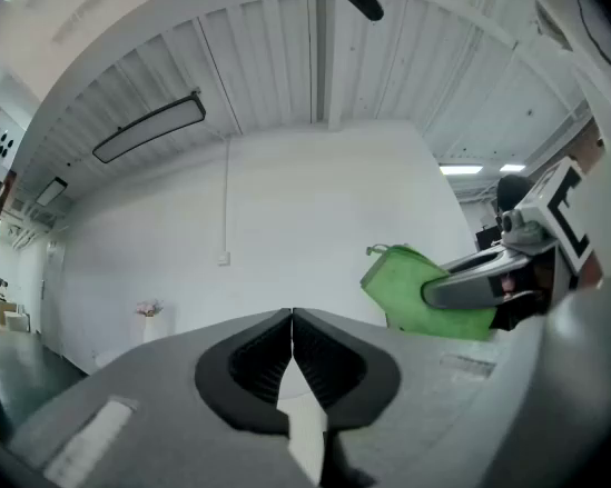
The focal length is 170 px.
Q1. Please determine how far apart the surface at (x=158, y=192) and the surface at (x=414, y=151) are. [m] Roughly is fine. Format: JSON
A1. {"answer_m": 2.7}

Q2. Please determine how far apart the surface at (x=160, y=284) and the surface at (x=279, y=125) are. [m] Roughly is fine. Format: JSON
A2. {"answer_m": 1.8}

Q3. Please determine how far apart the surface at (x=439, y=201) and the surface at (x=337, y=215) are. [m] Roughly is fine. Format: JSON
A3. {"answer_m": 1.0}

